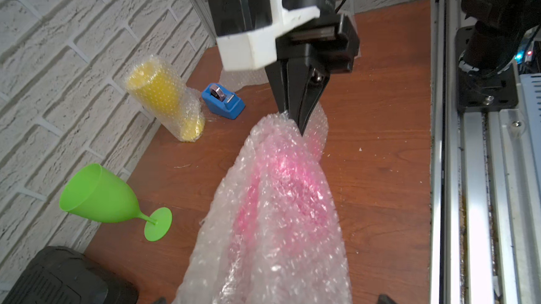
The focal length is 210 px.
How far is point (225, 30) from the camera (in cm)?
14.1
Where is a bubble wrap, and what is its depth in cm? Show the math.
Position in the image: (154, 83)
Endpoints: (154, 115), (184, 83)
Size in pixels = sqrt((184 - 154)^2 + (115 - 83)^2) = 44 px
True size: about 10.0 cm
Distance = focal length * true size / size in pixels = 210 * 10.0 / 44 = 47.7 cm
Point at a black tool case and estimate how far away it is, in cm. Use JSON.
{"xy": [65, 292], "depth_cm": 35.7}
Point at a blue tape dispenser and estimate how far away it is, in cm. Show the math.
Position in the image: (223, 102)
Endpoints: (203, 91), (240, 112)
Size in pixels = sqrt((240 - 203)^2 + (112 - 91)^2) = 43 px
True size: about 11.3 cm
Distance = focal length * true size / size in pixels = 210 * 11.3 / 43 = 55.2 cm
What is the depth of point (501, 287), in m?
0.241
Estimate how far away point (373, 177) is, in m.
0.346
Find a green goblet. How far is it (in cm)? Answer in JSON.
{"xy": [98, 197], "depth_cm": 33.2}
